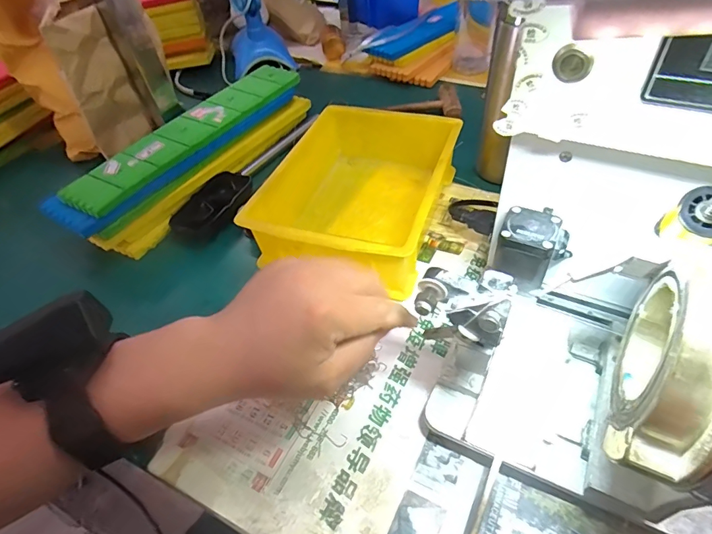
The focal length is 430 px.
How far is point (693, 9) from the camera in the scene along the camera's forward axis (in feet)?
0.332

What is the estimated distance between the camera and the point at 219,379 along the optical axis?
260 millimetres

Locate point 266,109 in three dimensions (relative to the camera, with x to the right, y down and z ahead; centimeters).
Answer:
(-12.2, -21.8, 59.6)

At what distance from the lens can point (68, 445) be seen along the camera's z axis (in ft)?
0.844

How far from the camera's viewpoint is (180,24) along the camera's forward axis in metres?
0.767

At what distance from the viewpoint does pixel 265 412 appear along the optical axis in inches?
14.07

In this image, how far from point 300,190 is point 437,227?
164mm

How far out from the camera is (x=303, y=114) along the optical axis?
2.161 feet

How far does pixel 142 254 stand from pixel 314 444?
30.9cm

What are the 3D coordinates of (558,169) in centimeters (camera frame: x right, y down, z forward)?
(15.3, -7.4, 31.4)

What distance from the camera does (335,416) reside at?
34.9 cm

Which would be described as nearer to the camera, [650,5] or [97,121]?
[650,5]

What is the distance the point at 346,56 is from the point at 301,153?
383 millimetres

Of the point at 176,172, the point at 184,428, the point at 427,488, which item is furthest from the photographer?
the point at 176,172

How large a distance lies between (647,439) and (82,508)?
122.3 centimetres

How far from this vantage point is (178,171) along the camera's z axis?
50.6 centimetres

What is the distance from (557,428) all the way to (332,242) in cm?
23.2

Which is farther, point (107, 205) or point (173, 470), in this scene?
point (107, 205)

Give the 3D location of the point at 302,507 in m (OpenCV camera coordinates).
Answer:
(-0.037, 0.171, 0.305)

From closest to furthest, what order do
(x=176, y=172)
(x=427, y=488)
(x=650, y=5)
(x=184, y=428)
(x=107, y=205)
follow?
(x=650, y=5) < (x=427, y=488) < (x=184, y=428) < (x=107, y=205) < (x=176, y=172)

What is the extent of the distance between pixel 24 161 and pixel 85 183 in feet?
0.907

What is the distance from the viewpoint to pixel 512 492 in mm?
298
